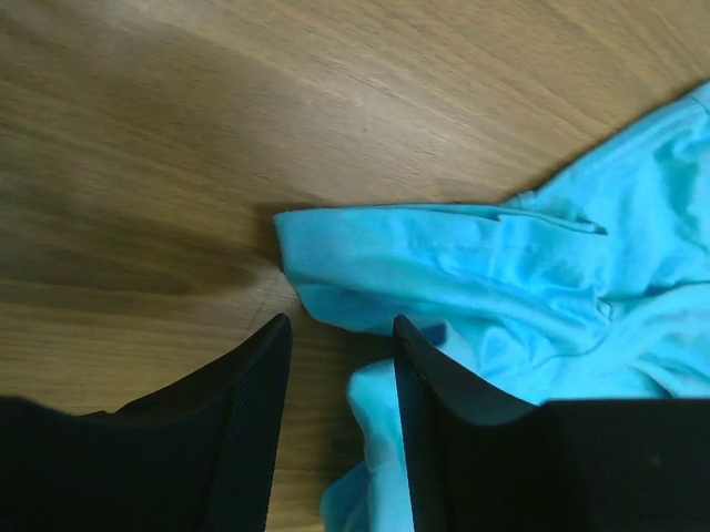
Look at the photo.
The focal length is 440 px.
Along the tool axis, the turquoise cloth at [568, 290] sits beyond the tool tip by 4.8 centimeters.
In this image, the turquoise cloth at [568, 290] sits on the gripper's right.
